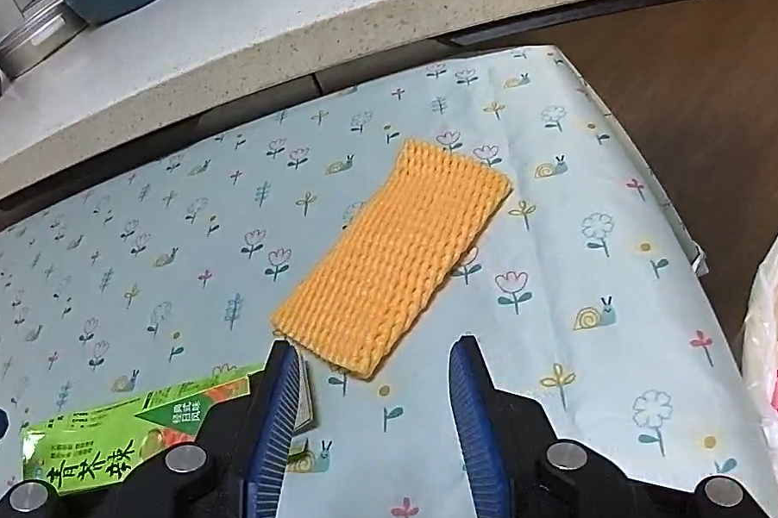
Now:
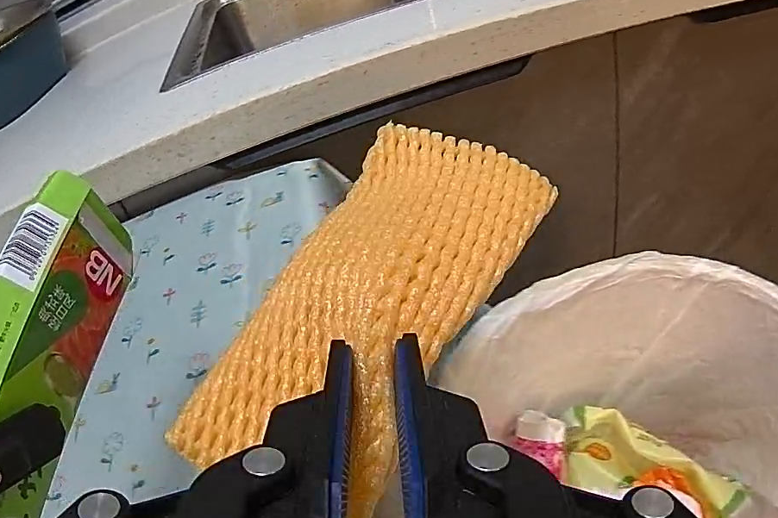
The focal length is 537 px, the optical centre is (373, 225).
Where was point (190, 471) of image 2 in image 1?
hidden
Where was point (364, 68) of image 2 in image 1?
out of view
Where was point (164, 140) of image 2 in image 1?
[384, 3]
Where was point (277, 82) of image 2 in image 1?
out of view
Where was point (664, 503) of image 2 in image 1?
on the gripper
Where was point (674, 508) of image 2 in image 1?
on the gripper
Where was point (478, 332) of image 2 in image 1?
out of view
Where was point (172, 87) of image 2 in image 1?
out of view
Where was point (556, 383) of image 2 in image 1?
out of view
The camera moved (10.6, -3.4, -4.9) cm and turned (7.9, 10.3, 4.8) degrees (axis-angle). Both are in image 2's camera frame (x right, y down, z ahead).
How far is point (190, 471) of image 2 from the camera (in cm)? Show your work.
In image 1: hidden, so can't triangulate
Depth by eye ≈ 24.8 cm
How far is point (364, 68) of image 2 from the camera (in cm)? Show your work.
In image 1: out of view, so can't triangulate
Depth by eye ≈ 42.4 cm
